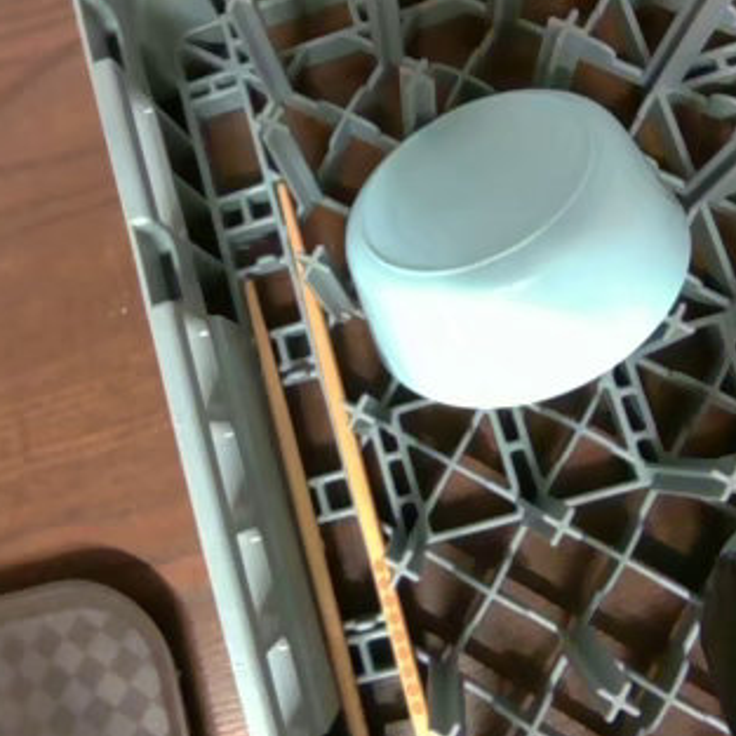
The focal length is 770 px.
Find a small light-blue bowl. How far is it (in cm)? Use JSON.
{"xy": [513, 243], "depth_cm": 22.7}
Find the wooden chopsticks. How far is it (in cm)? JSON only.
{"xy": [356, 485], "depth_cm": 31.7}
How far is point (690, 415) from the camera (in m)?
0.306
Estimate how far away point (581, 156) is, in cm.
23.0
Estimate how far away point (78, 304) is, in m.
0.374
